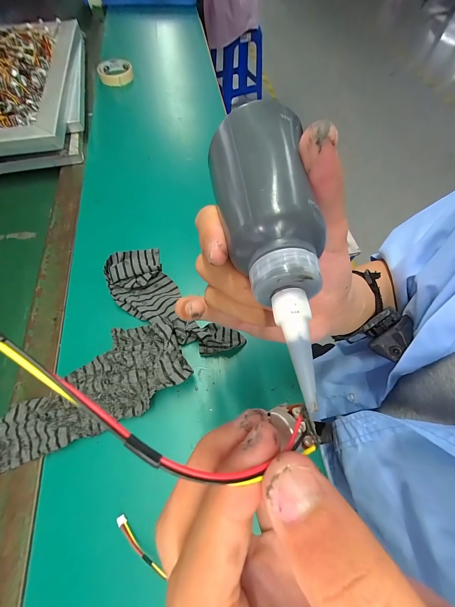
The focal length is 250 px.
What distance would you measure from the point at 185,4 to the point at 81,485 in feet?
4.735

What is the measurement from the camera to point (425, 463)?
0.209 meters

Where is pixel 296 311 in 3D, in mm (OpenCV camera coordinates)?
(26, 3, 94)

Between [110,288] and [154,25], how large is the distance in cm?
107.5

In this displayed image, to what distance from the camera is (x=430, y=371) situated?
221mm

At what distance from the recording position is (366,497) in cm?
27.4

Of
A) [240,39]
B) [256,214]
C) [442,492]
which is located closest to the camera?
[256,214]

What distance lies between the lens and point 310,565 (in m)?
0.056

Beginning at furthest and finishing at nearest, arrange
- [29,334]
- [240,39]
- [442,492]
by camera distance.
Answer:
[240,39]
[29,334]
[442,492]

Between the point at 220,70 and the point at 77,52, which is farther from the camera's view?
the point at 220,70

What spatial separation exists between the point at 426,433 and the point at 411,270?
0.164 m

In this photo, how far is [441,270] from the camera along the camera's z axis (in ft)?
0.775

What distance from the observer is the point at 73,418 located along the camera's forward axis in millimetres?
289

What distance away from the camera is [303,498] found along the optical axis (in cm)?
6.3

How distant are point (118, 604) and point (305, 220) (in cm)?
36.8

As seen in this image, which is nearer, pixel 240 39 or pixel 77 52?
pixel 77 52

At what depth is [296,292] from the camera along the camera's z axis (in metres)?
0.099

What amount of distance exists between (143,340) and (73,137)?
0.471 m

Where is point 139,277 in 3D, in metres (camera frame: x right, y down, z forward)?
(-0.129, -0.039, 0.363)

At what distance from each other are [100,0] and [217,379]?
1.284 meters

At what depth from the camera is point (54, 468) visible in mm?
265

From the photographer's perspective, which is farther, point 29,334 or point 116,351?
point 29,334

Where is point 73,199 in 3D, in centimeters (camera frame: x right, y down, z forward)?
(-27.7, -18.6, 44.5)
